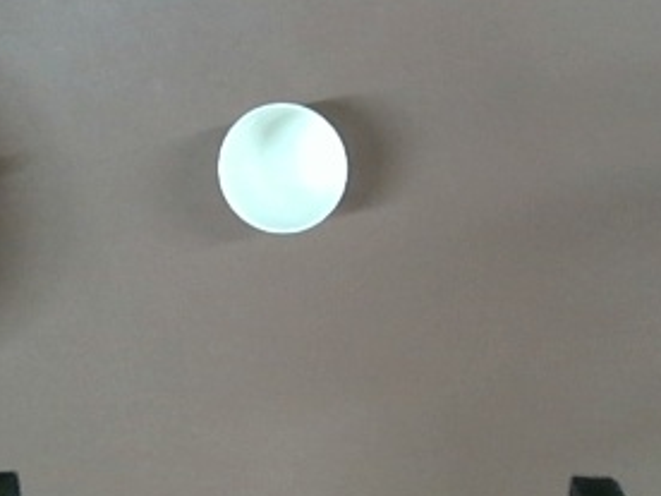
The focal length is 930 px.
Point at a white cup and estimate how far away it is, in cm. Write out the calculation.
Position in the image: (283, 166)
Endpoints: (282, 104), (282, 233)
Span in pixels = 233 - 104 = 129 px
Real span ≈ 8.1 cm
Depth = focal length * real span / span in pixels = 930 * 8.1 / 129 = 58.4 cm
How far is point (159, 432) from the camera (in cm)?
66.3
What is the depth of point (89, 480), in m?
0.670
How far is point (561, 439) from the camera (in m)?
0.657
